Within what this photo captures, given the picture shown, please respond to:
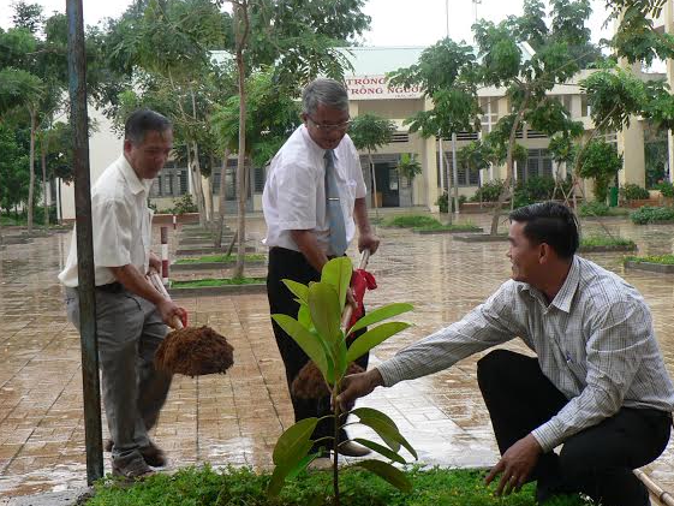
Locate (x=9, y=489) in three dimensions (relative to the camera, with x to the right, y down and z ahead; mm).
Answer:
(-1530, 1104, 5179)

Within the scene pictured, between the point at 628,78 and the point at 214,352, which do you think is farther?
the point at 628,78

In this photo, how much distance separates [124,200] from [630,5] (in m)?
9.70

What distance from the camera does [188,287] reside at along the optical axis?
15262 millimetres

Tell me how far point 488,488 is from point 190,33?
12026 mm

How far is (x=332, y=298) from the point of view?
349cm

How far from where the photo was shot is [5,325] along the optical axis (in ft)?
40.6

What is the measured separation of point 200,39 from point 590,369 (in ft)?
40.4

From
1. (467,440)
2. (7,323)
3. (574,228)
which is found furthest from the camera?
(7,323)

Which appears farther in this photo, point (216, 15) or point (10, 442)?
point (216, 15)

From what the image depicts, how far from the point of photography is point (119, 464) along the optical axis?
4.87m

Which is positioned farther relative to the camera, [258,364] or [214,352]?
[258,364]

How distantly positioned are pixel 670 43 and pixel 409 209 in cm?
3357

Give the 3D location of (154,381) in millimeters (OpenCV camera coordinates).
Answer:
(-845, 595, 5155)

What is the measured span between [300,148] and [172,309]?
3.21 feet

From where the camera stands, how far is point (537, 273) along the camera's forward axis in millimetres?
3875

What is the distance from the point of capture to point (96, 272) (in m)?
4.77

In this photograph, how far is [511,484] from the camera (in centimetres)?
368

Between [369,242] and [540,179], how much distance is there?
41.6m

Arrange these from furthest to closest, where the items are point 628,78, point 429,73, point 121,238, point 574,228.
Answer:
point 429,73 > point 628,78 > point 121,238 > point 574,228

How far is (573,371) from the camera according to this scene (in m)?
3.96

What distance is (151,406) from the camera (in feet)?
17.1

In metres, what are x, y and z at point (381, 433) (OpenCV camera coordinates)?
(0.14, 0.57, 3.54)
